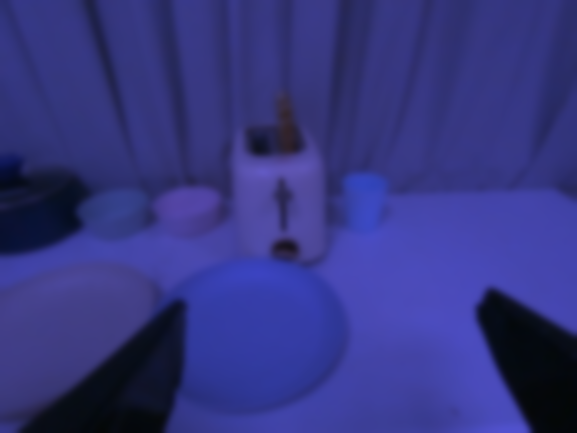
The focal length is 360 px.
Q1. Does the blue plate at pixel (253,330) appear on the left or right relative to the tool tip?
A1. Left

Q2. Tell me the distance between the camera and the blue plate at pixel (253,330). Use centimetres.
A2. 43.2cm

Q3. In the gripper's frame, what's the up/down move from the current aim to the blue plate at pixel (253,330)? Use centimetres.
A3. 26.0cm down

